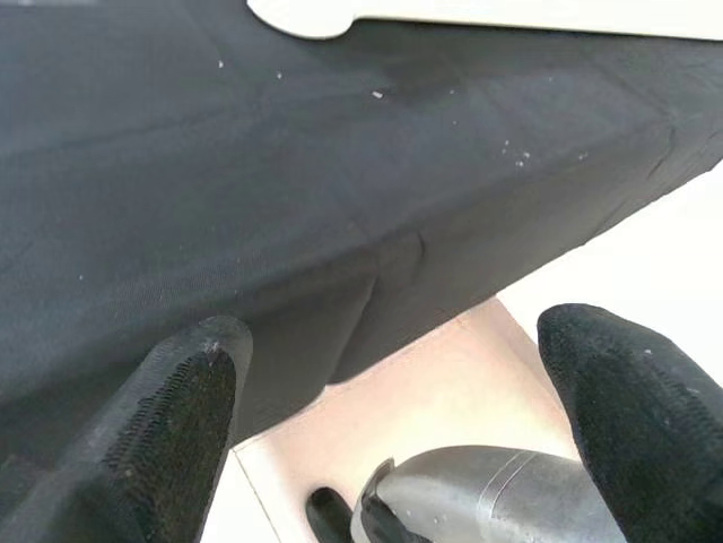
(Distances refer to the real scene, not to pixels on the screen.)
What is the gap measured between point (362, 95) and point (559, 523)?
11.33 inches

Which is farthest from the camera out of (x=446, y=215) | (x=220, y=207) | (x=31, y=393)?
(x=446, y=215)

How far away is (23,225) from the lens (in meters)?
0.14

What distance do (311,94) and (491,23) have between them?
0.15 metres

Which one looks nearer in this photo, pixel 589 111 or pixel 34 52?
pixel 34 52

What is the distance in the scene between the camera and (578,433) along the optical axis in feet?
0.28

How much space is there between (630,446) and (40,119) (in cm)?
18.8

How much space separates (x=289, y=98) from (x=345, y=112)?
25mm

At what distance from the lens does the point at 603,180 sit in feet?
0.97

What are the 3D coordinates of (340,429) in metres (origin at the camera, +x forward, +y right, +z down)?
(0.859, -0.036, 0.283)

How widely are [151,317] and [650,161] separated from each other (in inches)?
13.27

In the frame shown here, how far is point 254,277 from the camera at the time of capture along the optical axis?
0.508ft

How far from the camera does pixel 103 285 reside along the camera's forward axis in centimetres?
13.5

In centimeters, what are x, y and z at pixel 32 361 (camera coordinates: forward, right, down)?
(12.1, -8.5, 2.2)

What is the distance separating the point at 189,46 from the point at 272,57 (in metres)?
0.04

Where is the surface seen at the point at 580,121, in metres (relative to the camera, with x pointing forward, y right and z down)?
(0.276, 0.132, -0.093)

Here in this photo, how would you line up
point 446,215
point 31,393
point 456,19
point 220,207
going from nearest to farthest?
1. point 31,393
2. point 220,207
3. point 446,215
4. point 456,19

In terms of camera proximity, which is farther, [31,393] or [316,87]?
[316,87]

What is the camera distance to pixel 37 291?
12.8 centimetres

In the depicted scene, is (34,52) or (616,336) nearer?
(616,336)

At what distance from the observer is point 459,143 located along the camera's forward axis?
0.736ft

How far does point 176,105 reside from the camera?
175 millimetres

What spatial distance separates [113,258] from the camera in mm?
140
